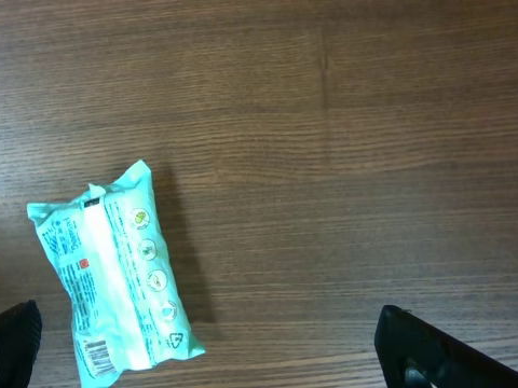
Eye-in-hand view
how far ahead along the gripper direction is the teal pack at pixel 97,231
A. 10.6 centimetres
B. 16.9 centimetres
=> A.
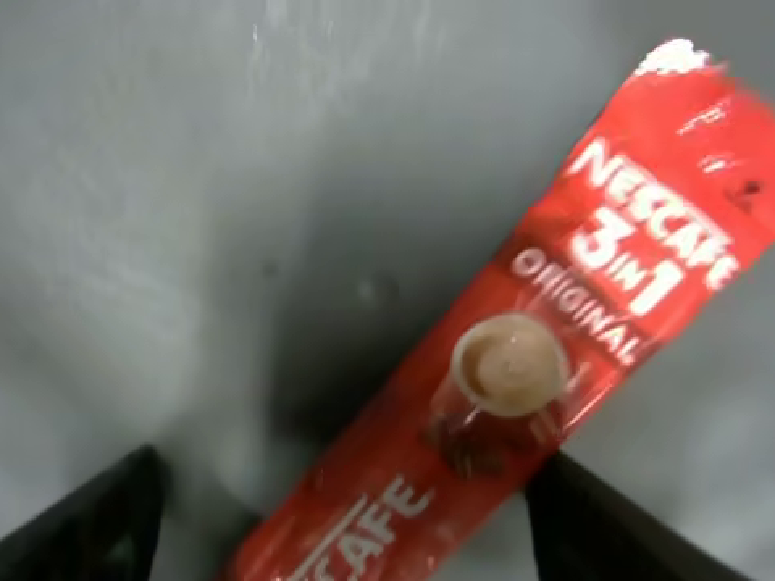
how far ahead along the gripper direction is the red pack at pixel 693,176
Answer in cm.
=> 0.8 centimetres
